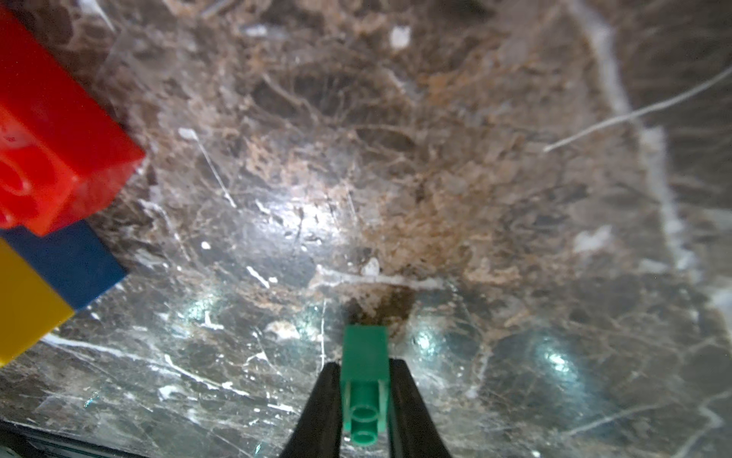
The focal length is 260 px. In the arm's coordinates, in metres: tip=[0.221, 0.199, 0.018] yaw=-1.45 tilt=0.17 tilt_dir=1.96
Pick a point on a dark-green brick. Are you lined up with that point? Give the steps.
Dark-green brick: at (364, 344)
Going straight down, the gripper lands at: (366, 374)
Gap right in the image ~ -0.001 m
Gap up in the image ~ 0.014 m
Image right, in the arm's axes = (cos(yaw), sin(yaw)) = (cos(-1.45), sin(-1.45)) = (0.121, -0.993)
Image up, in the arm's axes = (-sin(yaw), cos(yaw)) = (0.993, 0.121)
Move = gap right * image right + gap up * image up = -0.001 * (0.121, -0.993) + 0.014 * (0.993, 0.121) = (0.014, 0.003) m
Goal = tip + move = (0.221, 0.199) + (0.014, 0.003) = (0.235, 0.202) m
Distance to move = sqrt(0.014**2 + 0.003**2) = 0.014 m
Lined up (within 0.02 m)? 0.014 < 0.02, so yes
